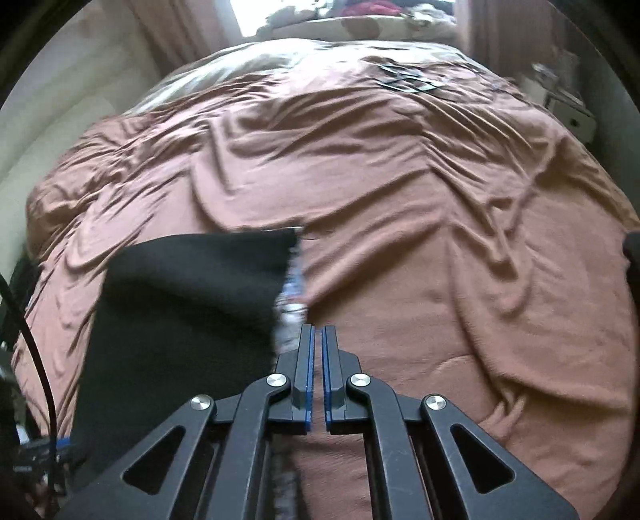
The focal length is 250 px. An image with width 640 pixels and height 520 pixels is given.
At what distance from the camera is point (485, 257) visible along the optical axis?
0.183 metres

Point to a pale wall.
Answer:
(60, 100)

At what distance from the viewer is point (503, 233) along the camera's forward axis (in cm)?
18.9

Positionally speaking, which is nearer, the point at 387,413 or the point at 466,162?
the point at 387,413

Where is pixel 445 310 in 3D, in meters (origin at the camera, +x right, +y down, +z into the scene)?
(0.091, 0.025, 0.165)

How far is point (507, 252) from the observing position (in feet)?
0.591

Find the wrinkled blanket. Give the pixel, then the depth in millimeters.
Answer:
(420, 199), 231 millimeters

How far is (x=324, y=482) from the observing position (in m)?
0.118

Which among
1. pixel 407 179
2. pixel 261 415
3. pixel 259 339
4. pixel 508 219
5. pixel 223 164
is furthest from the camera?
pixel 223 164

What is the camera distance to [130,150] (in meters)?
0.490

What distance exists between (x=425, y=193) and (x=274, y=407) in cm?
24.0

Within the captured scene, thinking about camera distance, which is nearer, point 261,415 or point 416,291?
point 261,415

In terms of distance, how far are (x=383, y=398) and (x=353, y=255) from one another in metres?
0.138

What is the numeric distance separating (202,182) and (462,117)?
393 mm

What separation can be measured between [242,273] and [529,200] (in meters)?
0.312

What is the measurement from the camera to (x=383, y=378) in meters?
0.149

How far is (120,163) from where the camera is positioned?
1.603 feet

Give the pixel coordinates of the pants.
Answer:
[180,312]

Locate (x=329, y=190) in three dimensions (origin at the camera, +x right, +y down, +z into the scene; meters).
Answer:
(0.012, -0.090, 0.263)

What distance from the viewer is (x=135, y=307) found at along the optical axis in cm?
18.5
